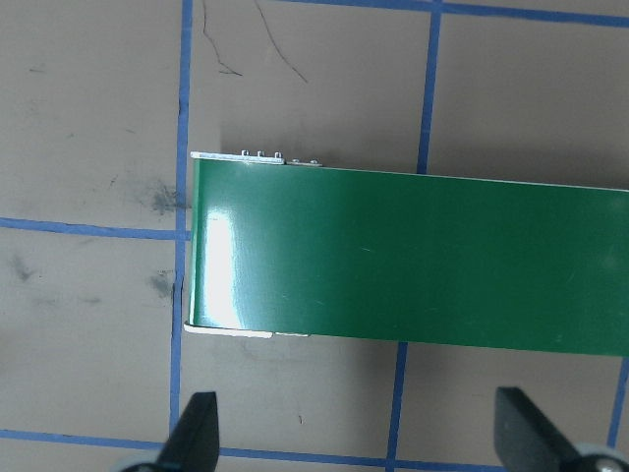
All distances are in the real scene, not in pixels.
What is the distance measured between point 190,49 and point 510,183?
32.9 cm

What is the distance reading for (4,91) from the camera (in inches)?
17.90

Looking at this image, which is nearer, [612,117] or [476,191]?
[476,191]

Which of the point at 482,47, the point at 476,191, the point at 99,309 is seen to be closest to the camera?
the point at 476,191

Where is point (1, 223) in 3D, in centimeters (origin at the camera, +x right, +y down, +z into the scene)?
(-33.1, -1.2, 47.2)

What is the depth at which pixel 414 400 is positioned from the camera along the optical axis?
495 millimetres

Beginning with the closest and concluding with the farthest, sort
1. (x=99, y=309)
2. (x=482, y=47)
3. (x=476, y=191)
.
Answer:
(x=476, y=191), (x=482, y=47), (x=99, y=309)

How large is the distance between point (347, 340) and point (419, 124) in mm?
237

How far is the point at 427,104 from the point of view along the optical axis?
45.3cm

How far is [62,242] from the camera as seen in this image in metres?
0.474

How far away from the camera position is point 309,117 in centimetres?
45.6

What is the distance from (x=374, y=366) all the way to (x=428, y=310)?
0.115 m

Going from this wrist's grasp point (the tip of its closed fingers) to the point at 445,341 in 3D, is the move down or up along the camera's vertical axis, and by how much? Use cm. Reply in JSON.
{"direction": "down", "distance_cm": 3.8}

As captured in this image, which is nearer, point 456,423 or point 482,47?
point 482,47

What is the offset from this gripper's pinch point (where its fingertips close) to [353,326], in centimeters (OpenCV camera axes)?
(1.9, 2.5, 25.1)

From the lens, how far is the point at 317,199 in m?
0.399

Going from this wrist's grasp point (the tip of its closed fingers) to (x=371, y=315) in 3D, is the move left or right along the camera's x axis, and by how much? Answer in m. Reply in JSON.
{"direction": "right", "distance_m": 0.035}

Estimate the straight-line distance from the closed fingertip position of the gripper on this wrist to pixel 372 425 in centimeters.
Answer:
37.3

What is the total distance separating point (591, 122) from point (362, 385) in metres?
0.360

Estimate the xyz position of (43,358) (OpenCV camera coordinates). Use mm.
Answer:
(-298, 134, 491)

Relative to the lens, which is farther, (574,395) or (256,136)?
(574,395)

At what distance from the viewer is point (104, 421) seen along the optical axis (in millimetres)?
500

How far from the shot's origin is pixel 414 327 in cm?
41.2

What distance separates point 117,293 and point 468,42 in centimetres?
44.0

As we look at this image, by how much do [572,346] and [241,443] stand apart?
0.354 meters

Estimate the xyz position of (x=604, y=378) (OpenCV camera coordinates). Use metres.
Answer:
(0.310, 0.155, 0.490)

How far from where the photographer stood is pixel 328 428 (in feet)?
1.639
